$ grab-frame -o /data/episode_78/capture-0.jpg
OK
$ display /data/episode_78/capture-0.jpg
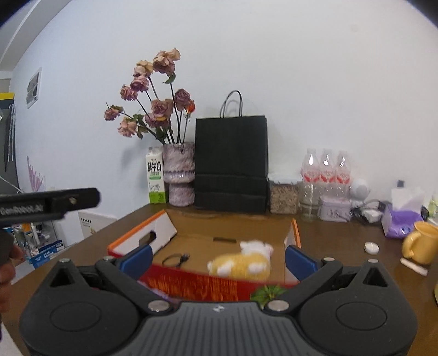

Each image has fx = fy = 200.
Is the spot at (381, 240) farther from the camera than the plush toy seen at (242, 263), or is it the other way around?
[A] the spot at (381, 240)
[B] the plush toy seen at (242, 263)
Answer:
A
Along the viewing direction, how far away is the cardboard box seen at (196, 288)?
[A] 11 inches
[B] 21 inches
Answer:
A
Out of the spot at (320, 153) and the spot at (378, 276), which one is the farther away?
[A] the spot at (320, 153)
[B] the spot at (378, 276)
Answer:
A
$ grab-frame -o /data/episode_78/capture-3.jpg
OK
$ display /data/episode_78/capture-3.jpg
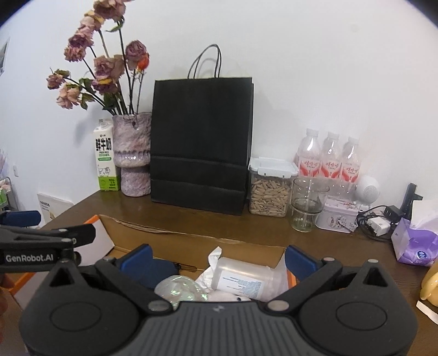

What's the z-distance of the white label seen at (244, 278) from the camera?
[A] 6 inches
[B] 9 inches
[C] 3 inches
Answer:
B
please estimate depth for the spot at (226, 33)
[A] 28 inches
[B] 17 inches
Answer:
B
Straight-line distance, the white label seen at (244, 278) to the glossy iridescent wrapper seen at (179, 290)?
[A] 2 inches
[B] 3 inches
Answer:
B
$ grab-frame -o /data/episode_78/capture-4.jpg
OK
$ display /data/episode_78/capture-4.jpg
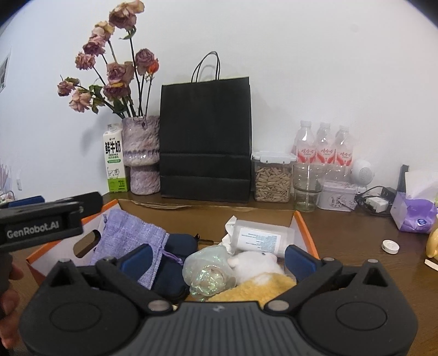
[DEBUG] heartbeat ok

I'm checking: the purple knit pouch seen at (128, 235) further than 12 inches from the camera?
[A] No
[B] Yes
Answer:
A
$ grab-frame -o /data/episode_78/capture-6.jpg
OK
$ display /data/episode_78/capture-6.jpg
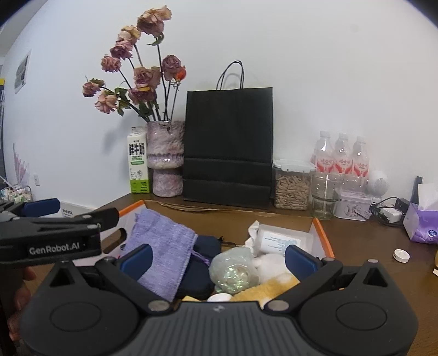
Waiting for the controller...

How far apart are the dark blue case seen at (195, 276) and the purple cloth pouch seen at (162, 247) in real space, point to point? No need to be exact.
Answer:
2 inches
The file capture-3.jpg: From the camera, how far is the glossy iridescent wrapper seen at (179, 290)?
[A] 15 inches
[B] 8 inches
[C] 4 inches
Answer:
B
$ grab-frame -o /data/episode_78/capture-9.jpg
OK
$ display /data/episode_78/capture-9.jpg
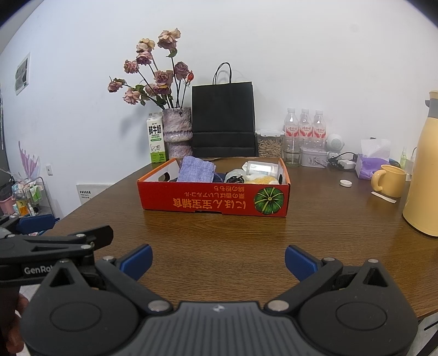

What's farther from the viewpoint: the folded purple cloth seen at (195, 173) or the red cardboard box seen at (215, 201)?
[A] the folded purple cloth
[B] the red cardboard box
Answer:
A
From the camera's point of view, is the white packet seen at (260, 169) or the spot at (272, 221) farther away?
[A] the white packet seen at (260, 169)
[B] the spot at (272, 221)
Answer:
A
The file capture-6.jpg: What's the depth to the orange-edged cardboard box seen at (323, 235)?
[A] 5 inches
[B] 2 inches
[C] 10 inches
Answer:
C
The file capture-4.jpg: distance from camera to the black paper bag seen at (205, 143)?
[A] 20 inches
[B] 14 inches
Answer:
A
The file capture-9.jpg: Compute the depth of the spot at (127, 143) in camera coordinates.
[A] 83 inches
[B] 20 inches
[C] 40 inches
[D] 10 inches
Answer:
C
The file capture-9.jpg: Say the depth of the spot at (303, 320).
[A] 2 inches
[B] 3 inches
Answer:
A
